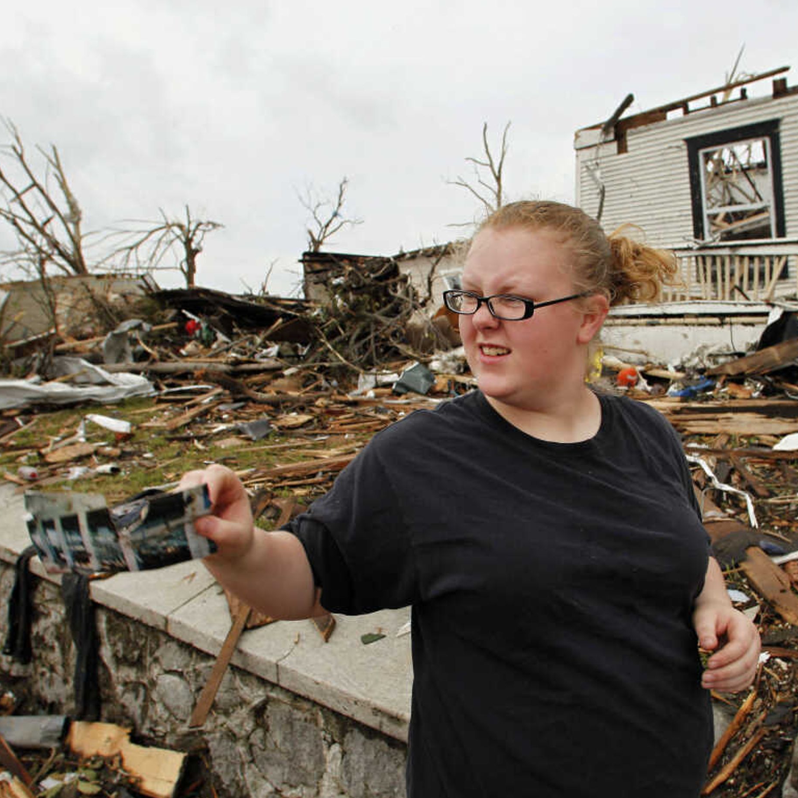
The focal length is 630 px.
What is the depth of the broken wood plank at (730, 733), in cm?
212.3
